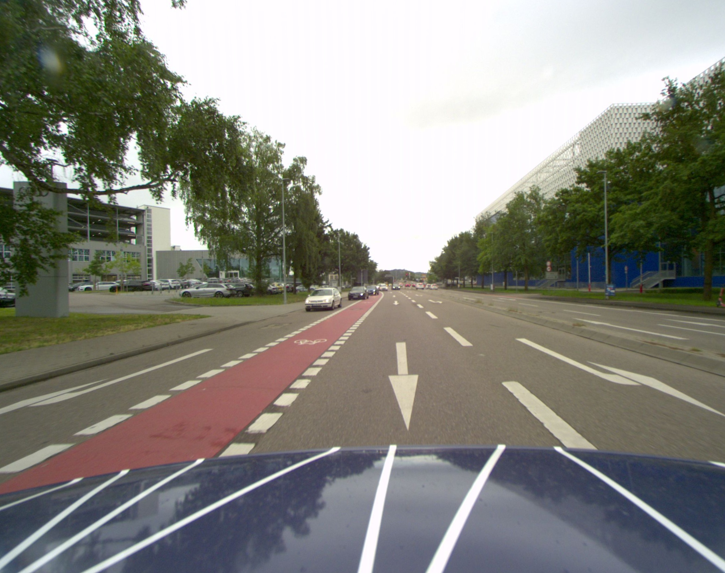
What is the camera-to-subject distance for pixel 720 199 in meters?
18.2

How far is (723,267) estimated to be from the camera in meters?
49.5

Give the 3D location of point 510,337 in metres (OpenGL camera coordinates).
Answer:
(4.27, -1.46, -8.83)

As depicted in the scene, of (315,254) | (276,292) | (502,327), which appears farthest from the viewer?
(276,292)

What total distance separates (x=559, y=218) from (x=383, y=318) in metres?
22.9

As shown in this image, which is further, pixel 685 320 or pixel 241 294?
pixel 241 294

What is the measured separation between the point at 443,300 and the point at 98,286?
53227mm

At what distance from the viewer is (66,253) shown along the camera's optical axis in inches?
580

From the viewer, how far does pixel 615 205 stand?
80.0 feet

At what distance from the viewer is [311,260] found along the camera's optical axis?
31167 mm

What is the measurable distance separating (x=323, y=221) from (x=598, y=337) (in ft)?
133

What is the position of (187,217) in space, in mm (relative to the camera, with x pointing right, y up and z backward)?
(-13370, 5348, -26259)

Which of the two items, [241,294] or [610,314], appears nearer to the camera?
[610,314]

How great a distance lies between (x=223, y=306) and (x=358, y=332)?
17.5m

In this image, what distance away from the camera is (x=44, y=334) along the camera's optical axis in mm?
11154

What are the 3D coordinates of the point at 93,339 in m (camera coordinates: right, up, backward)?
(-8.19, -1.64, -10.78)

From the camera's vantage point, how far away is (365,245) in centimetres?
7257

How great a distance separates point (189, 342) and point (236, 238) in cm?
1837

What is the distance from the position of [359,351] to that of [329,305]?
1189 cm

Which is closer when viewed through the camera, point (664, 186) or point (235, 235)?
point (664, 186)

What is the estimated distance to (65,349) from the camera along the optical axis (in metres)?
9.25

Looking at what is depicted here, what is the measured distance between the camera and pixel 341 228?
70627 mm

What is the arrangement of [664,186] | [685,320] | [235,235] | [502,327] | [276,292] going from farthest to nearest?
[276,292] > [235,235] > [664,186] > [685,320] > [502,327]
